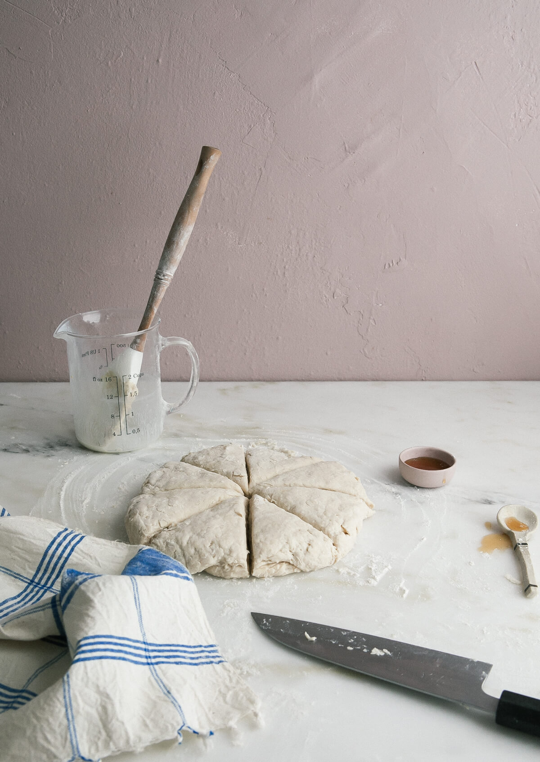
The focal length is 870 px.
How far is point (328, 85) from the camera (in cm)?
94.5
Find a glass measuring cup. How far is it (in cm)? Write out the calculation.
Location: (119, 379)
Opposite edges: (104, 309), (132, 448)
Size in the image = sqrt((132 - 104)^2 + (448 - 309)^2) = 142 px
True size: about 13.8 cm
Depth = focal length * true size / size in the image = 870 * 13.8 / 142 = 84.5 cm
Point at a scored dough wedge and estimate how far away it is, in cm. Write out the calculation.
Location: (322, 512)
Opposite edges: (259, 484), (360, 527)
Size in the image = sqrt((360 - 259)^2 + (527 - 484)^2) = 110 px
True size: about 9.2 cm
Depth = focal length * true size / size in the image = 870 * 9.2 / 110 = 72.8 cm
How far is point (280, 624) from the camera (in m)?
0.640
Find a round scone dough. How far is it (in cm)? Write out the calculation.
Location: (249, 510)
Opposite edges: (128, 510), (372, 510)
Size in the image = 372 - 128 = 244 px
True size: about 20.5 cm
Depth = focal length * true size / size in the image = 870 * 20.5 / 244 = 73.1 cm
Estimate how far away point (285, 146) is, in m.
0.962
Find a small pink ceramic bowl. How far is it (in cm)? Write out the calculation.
Location: (426, 466)
Opposite edges: (399, 464), (455, 469)
Size in the image = sqrt((455 - 399)^2 + (469 - 464)^2) = 56 px
True size: about 5.2 cm
Depth = focal length * true size / size in the image = 870 * 5.2 / 56 = 80.8 cm
